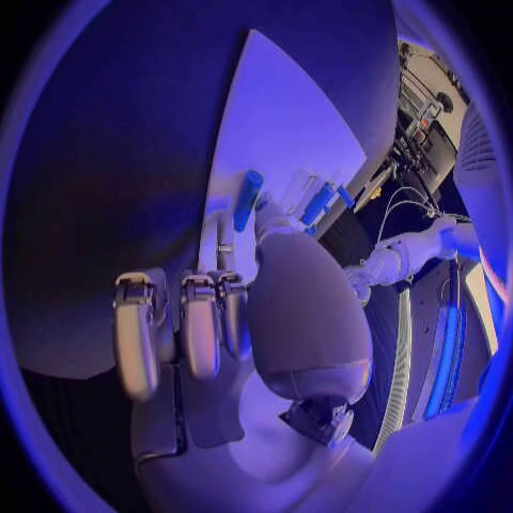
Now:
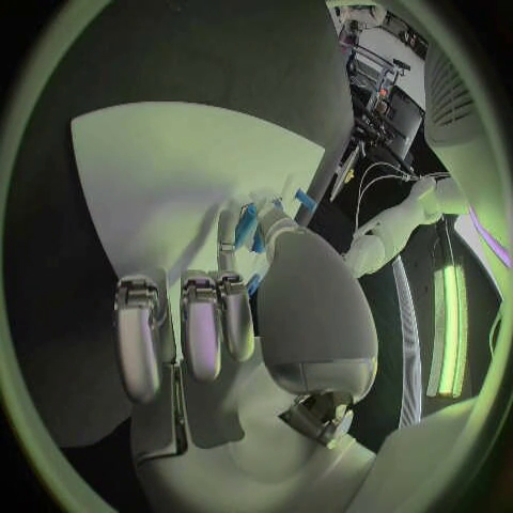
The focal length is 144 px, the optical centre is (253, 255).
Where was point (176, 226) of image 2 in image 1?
[265, 162]
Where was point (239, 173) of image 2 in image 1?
[314, 145]
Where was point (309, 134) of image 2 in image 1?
[361, 137]
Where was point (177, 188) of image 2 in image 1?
[280, 130]
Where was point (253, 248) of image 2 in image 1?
[302, 216]
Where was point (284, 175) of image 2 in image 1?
[336, 164]
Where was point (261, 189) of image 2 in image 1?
[320, 167]
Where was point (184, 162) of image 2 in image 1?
[291, 114]
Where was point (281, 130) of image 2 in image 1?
[347, 126]
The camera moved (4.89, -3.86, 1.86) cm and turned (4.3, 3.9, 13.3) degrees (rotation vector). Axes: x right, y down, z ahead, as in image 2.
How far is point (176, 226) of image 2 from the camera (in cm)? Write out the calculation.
In image 1: (265, 162)
Lens distortion: too large to triangulate
Depth by eye ≈ 10.4 cm
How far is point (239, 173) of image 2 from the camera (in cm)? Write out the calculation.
In image 1: (314, 145)
Lens distortion: too large to triangulate
Depth by eye ≈ 13.0 cm
